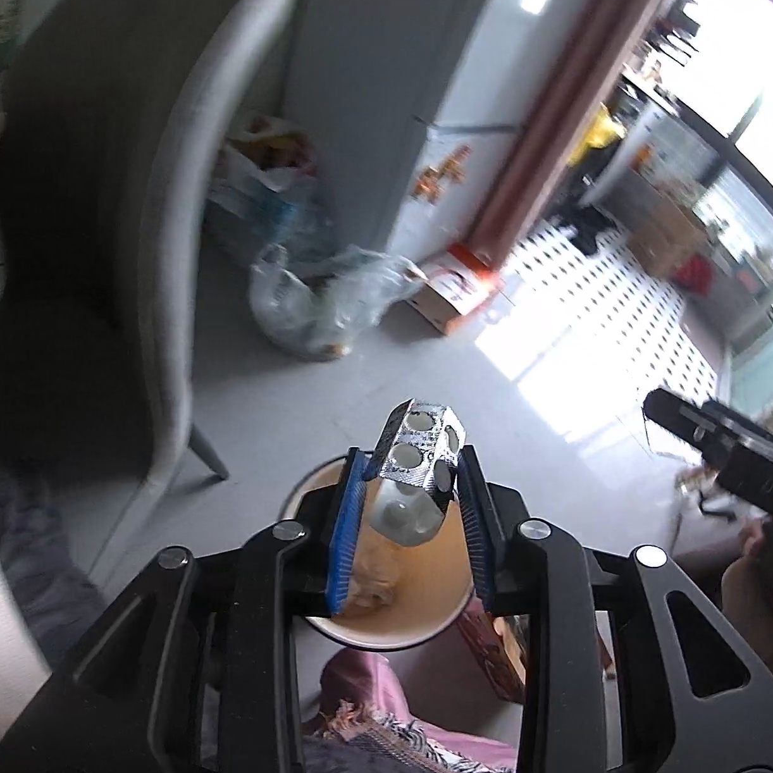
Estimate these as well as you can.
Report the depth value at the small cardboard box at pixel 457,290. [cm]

111.9 cm

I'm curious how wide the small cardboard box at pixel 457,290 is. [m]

0.217 m

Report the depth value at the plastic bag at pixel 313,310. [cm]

87.0 cm

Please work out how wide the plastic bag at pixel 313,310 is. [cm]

33.2 cm

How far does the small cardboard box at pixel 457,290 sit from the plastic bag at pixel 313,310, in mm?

448 mm

